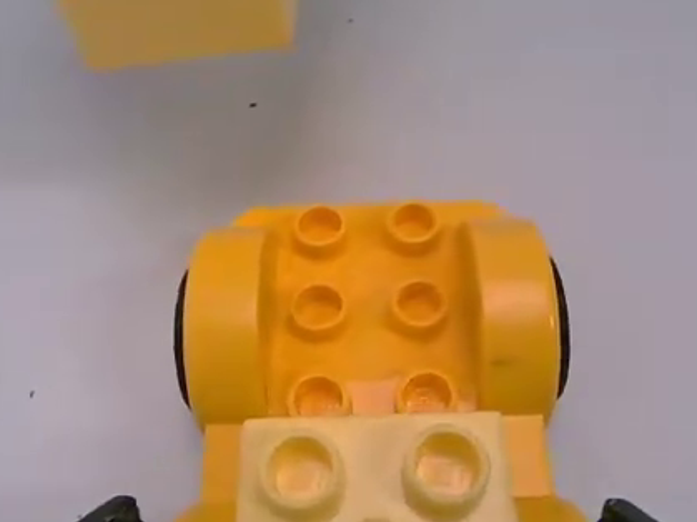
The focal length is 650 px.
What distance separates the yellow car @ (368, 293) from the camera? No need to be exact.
10 cm.
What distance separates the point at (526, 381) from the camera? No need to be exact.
9 cm.
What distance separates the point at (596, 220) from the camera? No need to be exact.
14 cm.
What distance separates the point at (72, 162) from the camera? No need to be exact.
16 cm.
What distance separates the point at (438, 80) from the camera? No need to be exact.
17 cm.
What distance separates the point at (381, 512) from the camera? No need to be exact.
7 cm.
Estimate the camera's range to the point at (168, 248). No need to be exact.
14 cm.
